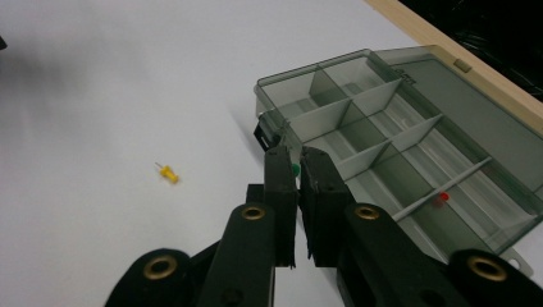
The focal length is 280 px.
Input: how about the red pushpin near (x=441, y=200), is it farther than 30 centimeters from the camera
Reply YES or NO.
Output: NO
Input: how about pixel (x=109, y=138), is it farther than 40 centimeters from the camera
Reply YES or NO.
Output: NO
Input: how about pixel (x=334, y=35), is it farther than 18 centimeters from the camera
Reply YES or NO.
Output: YES
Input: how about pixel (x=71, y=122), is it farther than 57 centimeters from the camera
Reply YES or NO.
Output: NO
